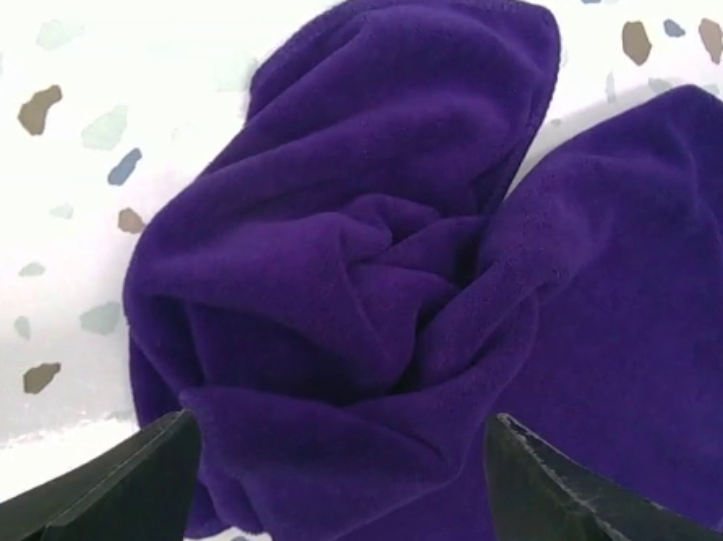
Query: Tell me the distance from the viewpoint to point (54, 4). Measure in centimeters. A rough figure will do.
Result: 23cm
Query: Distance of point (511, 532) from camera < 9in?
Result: yes
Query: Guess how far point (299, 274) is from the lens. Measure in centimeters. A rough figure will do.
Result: 20cm
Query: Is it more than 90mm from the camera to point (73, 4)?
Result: yes
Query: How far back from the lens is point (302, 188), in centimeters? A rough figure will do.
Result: 23cm
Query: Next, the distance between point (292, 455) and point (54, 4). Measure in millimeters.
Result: 177mm
